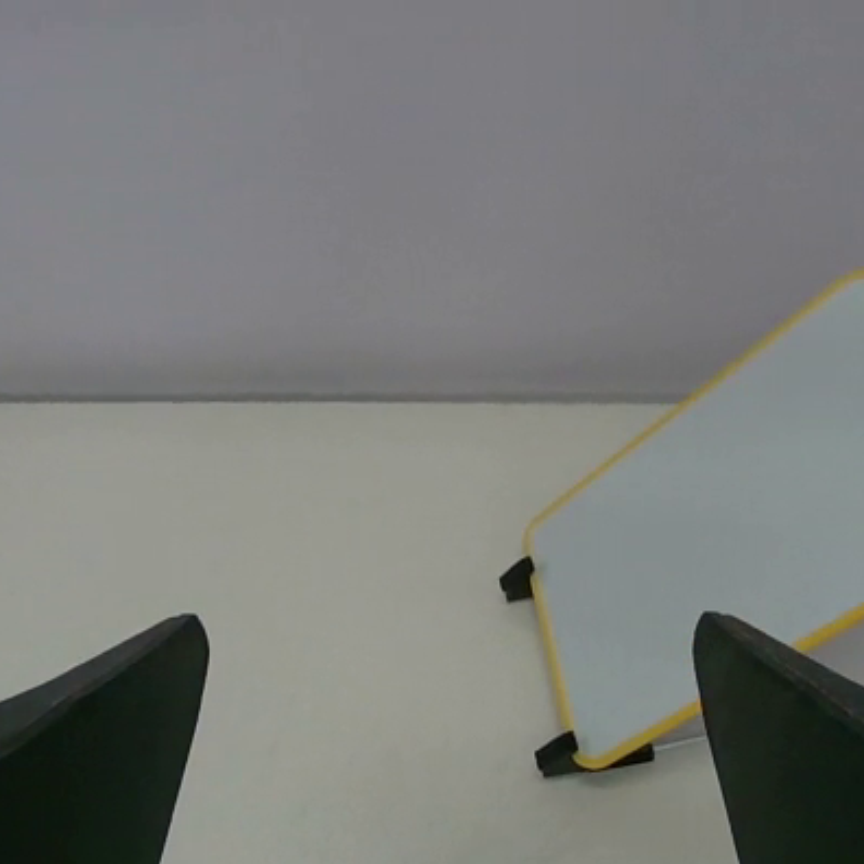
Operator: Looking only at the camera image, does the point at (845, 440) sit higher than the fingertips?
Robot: Yes.
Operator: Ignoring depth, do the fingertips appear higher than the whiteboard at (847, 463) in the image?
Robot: No.
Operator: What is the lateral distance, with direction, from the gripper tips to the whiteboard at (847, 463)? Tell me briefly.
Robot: 8.4 in right to line up with the whiteboard at (847, 463).
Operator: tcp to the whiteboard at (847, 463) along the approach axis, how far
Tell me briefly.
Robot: 9.4 in more.
